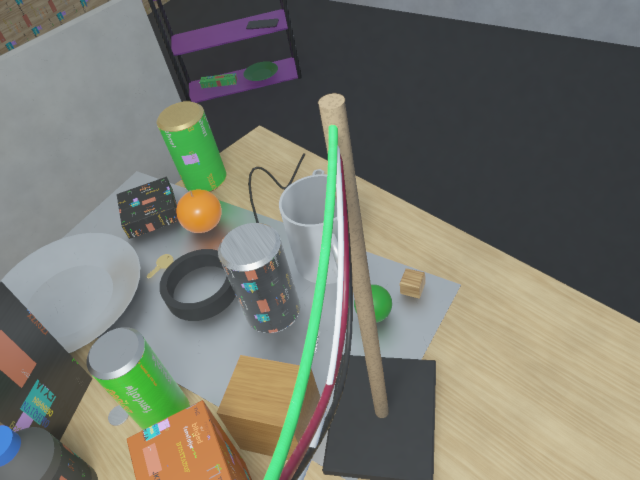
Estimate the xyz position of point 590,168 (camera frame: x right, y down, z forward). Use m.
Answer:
(0.979, -0.259, 1.999)

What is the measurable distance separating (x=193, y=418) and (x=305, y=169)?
0.471 metres

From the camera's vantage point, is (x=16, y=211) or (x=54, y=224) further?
(x=54, y=224)

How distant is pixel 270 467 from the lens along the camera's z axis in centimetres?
19.1

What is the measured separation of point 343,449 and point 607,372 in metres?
0.271

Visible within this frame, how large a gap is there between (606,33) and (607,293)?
145.1cm

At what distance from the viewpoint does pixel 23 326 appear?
52.9 centimetres

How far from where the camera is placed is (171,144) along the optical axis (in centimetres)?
75.5

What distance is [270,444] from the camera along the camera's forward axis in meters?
0.513

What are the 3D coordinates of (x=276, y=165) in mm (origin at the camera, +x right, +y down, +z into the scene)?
(-66, -114, 843)

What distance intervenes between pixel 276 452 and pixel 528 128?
7.333ft

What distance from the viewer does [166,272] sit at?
0.693 m

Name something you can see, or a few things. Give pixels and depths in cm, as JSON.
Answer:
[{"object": "coin", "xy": [117, 416], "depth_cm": 59.5}]

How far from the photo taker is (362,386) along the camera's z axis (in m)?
0.558

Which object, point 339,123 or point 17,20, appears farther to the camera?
point 17,20

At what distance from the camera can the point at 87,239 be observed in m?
0.765

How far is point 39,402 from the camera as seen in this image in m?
0.555

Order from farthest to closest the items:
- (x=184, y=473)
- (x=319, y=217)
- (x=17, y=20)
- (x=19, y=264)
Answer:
(x=17, y=20)
(x=19, y=264)
(x=319, y=217)
(x=184, y=473)
